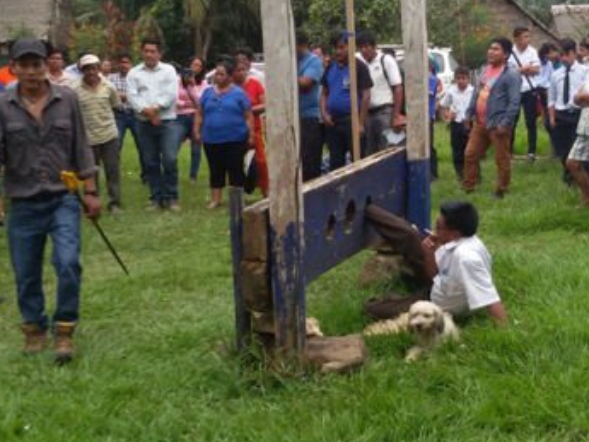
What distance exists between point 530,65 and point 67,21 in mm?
19735

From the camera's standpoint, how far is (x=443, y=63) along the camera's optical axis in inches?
874

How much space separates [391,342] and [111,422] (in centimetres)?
167

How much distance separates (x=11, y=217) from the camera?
20.1 feet

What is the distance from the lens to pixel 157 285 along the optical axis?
7936mm

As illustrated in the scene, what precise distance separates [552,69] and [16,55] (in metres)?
9.01

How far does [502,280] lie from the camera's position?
6912 mm

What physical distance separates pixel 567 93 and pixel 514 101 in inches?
64.6

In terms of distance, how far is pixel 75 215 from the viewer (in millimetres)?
6190

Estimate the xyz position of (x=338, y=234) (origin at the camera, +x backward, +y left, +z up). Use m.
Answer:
(-6.26, -0.25, -0.08)

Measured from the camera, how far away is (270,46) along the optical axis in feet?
16.6

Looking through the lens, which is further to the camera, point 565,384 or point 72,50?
point 72,50

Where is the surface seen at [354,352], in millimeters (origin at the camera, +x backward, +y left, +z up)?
(-5459, -297, -650)

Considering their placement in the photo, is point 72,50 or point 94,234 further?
point 72,50

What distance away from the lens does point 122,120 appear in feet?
42.5

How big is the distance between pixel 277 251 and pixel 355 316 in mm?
1390

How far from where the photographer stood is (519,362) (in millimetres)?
5344

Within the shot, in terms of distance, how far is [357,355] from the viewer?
17.8ft

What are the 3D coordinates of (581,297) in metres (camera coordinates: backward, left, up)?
(-6.38, -1.67, -0.45)

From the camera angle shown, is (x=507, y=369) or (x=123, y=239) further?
(x=123, y=239)

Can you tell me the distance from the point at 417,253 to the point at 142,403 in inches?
87.6

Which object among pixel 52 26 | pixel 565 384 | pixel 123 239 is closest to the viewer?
pixel 565 384

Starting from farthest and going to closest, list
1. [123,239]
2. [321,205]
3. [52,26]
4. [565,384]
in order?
[52,26]
[123,239]
[321,205]
[565,384]
